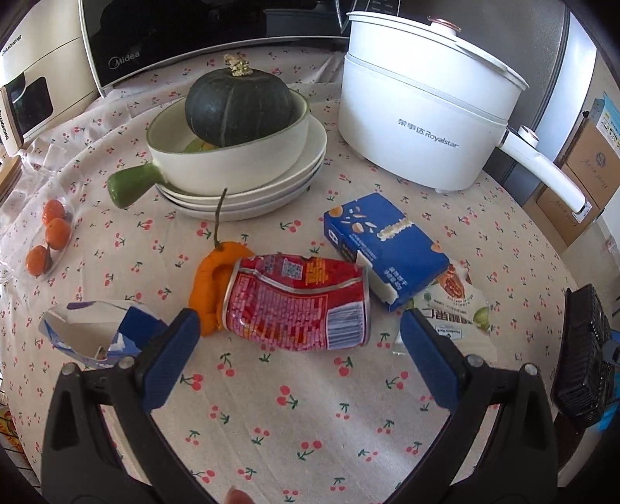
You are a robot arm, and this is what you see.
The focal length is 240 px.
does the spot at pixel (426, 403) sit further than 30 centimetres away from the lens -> no
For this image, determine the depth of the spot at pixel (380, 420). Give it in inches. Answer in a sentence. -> The spot at pixel (380, 420) lies at roughly 4.6 inches from the camera.
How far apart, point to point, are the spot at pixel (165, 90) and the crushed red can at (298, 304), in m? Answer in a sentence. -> As the crow flies, the spot at pixel (165, 90) to the crushed red can at (298, 304) is 0.316 metres.
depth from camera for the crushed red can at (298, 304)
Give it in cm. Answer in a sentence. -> The z-distance from the camera to the crushed red can at (298, 304) is 13.0 centimetres.
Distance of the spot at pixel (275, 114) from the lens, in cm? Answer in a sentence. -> The distance between the lens and the spot at pixel (275, 114) is 17.2 centimetres.
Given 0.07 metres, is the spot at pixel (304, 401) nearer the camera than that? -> no
